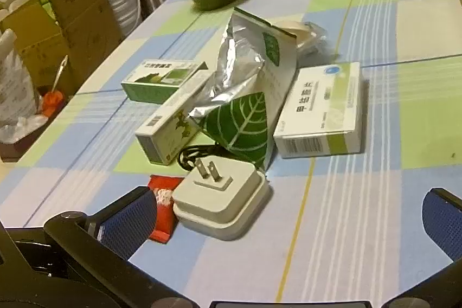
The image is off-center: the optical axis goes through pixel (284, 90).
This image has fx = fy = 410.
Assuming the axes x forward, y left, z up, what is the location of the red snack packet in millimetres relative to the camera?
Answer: 319, 101, -81
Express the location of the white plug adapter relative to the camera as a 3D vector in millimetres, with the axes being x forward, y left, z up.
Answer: 294, 48, -75
